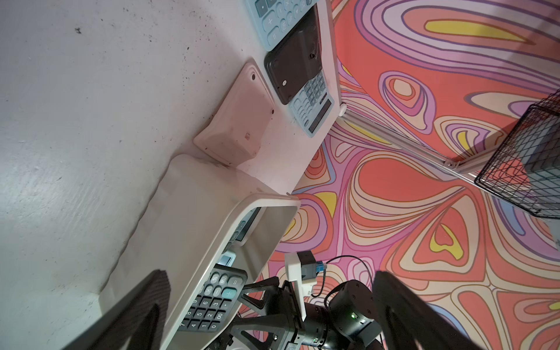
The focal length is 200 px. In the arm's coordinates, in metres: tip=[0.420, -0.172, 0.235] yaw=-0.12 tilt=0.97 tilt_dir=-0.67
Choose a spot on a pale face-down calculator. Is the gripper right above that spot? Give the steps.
Pale face-down calculator: pixel (239, 121)
Going straight down, the gripper lands at: (93, 105)
Error right in the picture ≈ 0.134 m
Error up in the picture ≈ -0.087 m
Picture right, in the arm's axes = (cos(yaw), sin(yaw)) = (cos(-0.12), sin(-0.12)) = (0.993, -0.120)
Picture up, in the arm's axes = (-sin(yaw), cos(yaw)) = (0.120, 0.993)
Move = error right × picture right + error up × picture up = 0.134 × (0.993, -0.120) + (-0.087) × (0.120, 0.993) = (0.123, -0.102) m
Goal = tip + move = (0.420, -0.172) + (0.123, -0.102) = (0.543, -0.274) m
Length of the move = √(0.123² + (-0.102)²) = 0.160 m
Lined up (within 0.02 m)? 0.160 ≥ 0.02, so no
